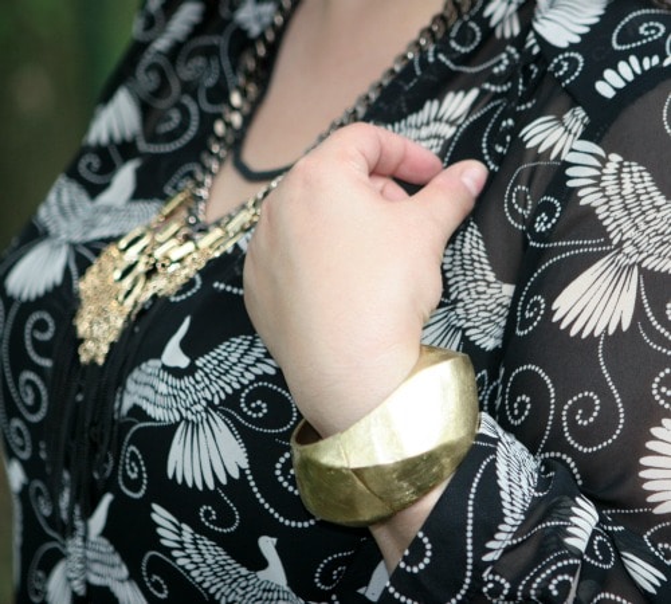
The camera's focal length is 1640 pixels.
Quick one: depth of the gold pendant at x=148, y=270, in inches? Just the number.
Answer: 30.9
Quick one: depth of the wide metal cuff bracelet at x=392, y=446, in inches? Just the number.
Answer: 24.0
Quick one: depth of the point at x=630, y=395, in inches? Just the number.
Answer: 24.0
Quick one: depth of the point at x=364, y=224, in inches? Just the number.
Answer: 25.4
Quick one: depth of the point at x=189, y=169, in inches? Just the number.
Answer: 34.5
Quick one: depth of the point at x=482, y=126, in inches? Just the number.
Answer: 27.7
